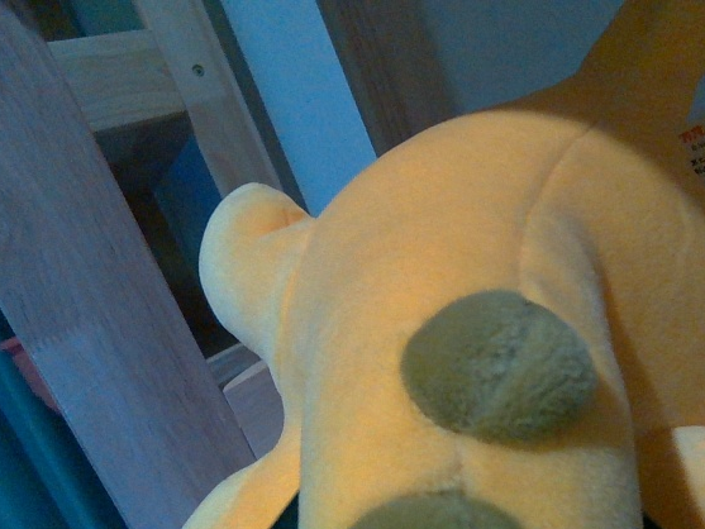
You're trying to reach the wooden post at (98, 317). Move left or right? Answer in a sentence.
Measured against the claw, the wooden post at (98, 317) lies left.

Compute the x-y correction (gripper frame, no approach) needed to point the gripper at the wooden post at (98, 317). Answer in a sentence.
The alignment correction needed for the wooden post at (98, 317) in the gripper frame is 157 mm left and 56 mm down.

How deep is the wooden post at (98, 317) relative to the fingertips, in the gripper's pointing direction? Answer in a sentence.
The along-axis distance from the fingertips to the wooden post at (98, 317) works out to 134 mm.

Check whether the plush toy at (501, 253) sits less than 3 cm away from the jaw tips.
no

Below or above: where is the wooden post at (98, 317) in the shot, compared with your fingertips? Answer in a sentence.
The wooden post at (98, 317) appears above the fingertips in the shot.

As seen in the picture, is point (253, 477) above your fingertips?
No.

